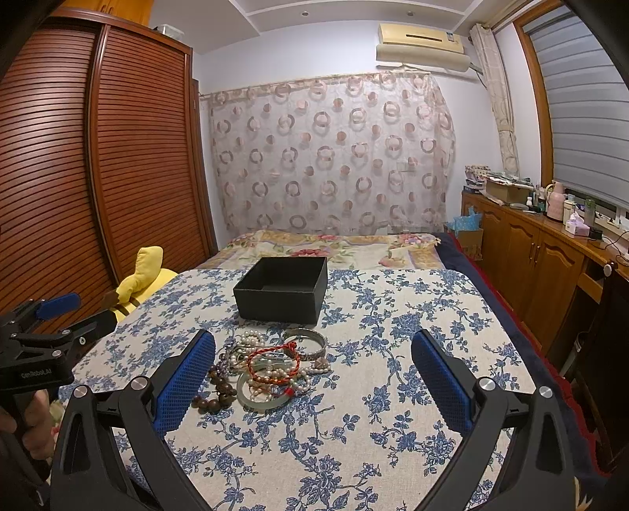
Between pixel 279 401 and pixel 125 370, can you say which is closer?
pixel 279 401

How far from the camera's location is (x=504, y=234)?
1.28 metres

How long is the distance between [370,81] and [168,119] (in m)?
1.71

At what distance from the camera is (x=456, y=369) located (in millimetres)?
72

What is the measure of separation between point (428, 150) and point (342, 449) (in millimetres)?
2259

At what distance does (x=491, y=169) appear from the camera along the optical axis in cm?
174.9

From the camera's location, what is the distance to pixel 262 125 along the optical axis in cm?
195.8

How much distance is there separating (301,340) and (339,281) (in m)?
0.18

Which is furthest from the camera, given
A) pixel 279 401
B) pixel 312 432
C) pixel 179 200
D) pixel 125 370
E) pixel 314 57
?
pixel 314 57

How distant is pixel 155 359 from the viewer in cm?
28.8

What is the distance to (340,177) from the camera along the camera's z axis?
2.08 m

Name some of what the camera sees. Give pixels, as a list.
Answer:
- red cord bracelet [275,358]
- pale jade bangle [262,397]
- silver bangle [311,342]
- empty black box [283,289]

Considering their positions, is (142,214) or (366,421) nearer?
(366,421)

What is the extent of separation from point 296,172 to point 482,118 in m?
1.94

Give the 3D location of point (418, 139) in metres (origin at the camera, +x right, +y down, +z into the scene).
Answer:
(0.939, -1.117, 1.800)

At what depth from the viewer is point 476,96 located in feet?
4.88

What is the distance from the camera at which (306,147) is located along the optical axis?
2007mm

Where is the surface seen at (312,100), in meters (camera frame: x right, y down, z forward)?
(-0.005, -1.480, 1.818)
